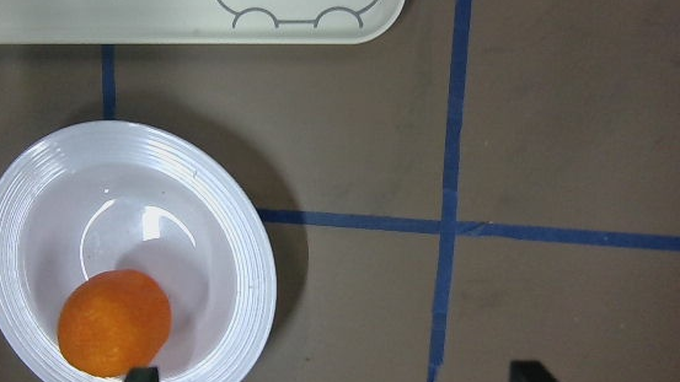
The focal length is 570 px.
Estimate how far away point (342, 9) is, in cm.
37.3
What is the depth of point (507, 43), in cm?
36.1
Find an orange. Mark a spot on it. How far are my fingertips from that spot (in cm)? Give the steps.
Where the fingertips would meet: at (331, 377), depth ≈ 16.0 cm
Orange: at (116, 318), depth ≈ 36.2 cm
Ahead = object depth − fingertip depth = 36.2 − 16.0 = 20.2 cm
Right of the fingertips ≈ -12.1 cm
Down from the fingertips ≈ 3.5 cm
Total distance = √(ahead² + right² + down²) = √(20.2² + (-12.1)² + 3.5²) = 23.8 cm
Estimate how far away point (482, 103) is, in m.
0.371
